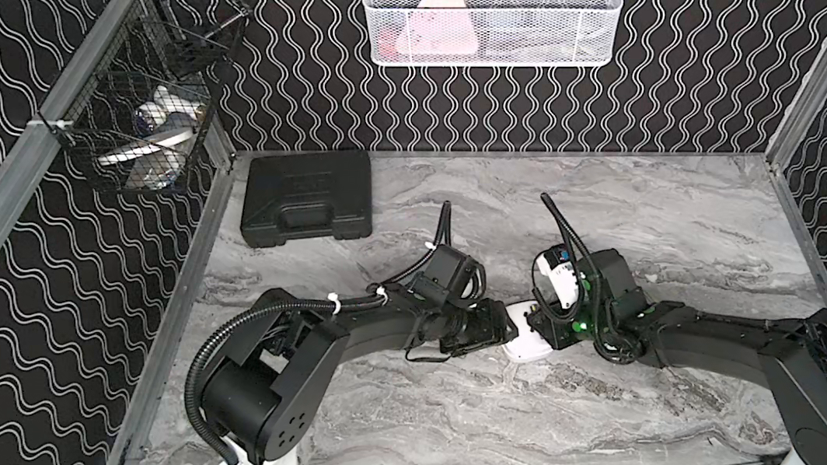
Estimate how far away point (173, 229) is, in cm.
108.3
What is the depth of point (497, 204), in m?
1.155
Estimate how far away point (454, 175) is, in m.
1.204
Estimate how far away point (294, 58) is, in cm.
109.9
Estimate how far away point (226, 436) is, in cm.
53.2
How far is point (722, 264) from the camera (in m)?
1.060
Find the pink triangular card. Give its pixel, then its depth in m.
(441, 25), 0.882 m
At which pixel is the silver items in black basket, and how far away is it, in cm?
(162, 125), 87.7 cm
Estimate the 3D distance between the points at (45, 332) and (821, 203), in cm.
130.3
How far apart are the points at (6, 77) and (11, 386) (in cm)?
36.7
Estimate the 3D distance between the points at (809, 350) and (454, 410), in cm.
52.2
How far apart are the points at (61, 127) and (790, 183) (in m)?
1.317
